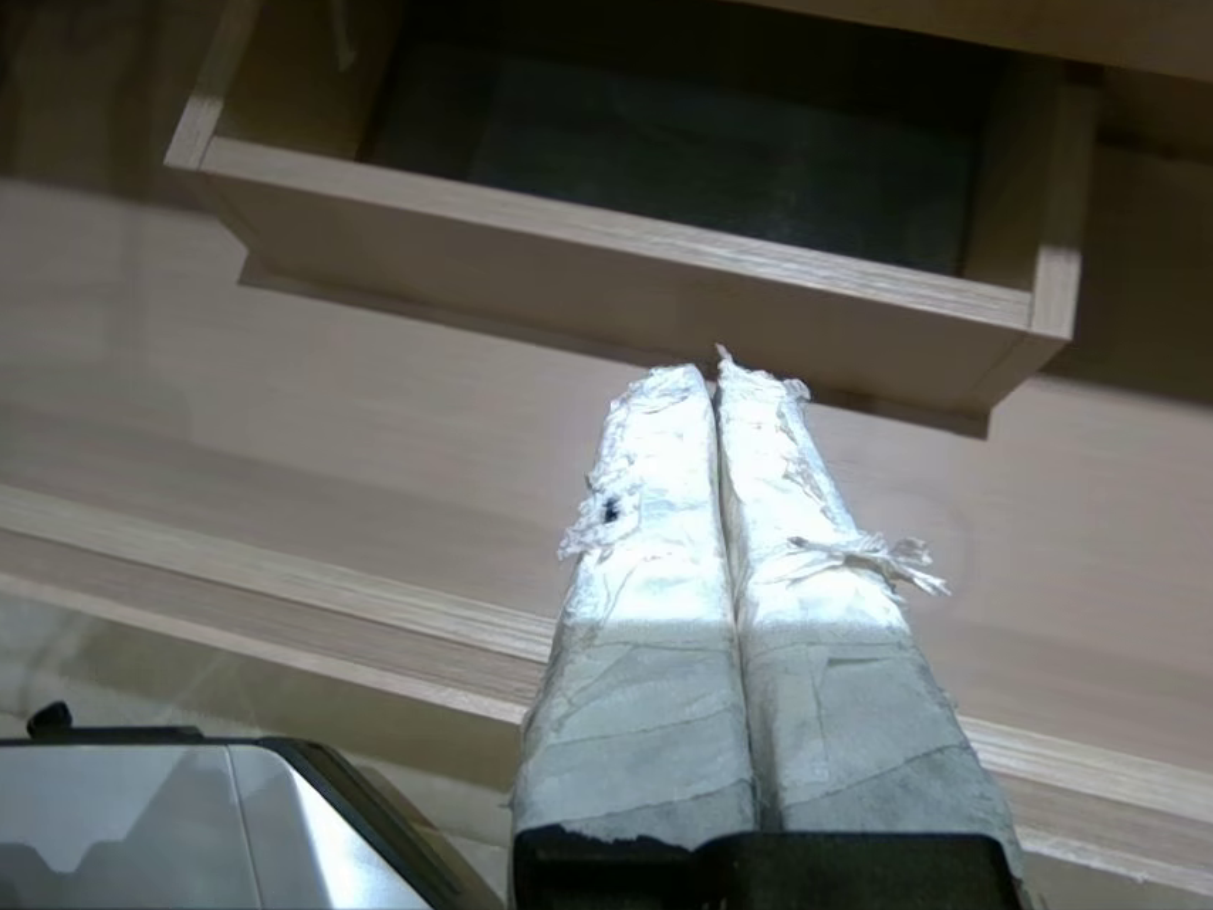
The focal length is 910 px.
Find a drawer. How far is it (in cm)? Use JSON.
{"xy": [635, 173], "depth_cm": 54.1}
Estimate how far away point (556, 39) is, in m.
0.565
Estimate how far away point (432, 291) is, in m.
0.499
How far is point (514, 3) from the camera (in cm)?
56.7
